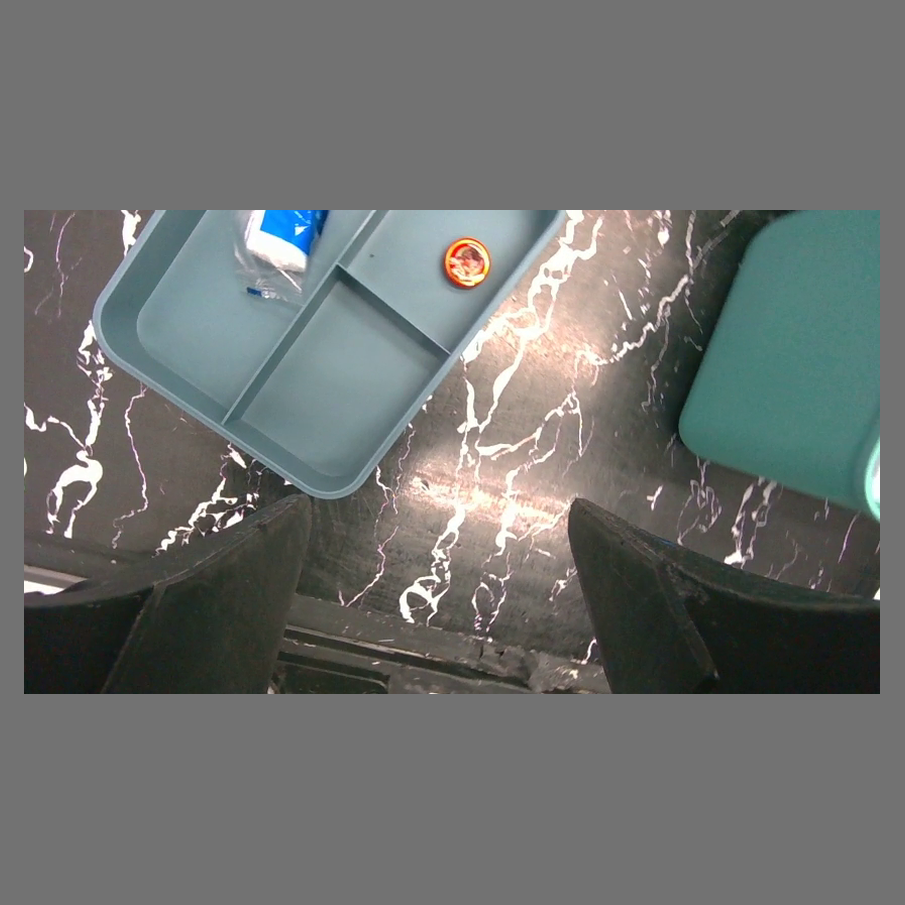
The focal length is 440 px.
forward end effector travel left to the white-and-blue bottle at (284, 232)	133 millimeters
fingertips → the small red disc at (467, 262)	155 millimeters
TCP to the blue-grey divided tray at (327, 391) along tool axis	110 millimeters
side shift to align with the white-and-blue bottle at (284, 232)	Left 74 millimeters
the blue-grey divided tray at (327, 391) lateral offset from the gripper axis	Left 65 millimeters
